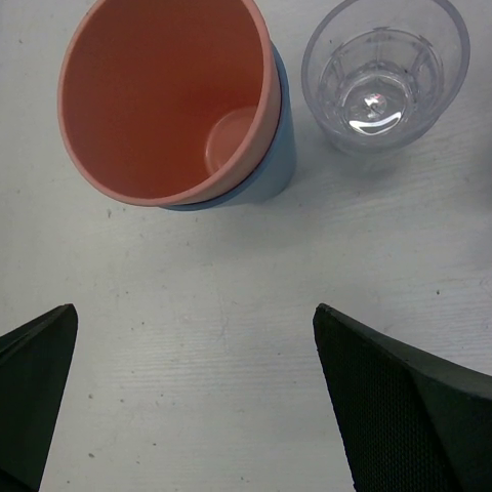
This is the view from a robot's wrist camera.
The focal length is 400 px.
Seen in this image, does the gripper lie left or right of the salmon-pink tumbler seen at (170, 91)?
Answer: Right
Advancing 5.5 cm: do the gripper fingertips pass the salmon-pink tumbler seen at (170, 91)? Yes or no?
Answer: No
